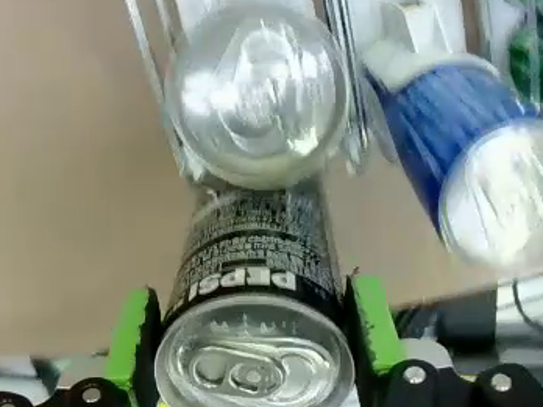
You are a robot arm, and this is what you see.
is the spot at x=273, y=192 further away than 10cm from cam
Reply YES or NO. YES
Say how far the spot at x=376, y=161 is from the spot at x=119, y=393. 23.0cm
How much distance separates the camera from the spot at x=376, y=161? 31.2cm
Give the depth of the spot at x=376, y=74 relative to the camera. 23.9cm
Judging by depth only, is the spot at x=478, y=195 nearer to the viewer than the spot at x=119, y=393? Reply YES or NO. NO
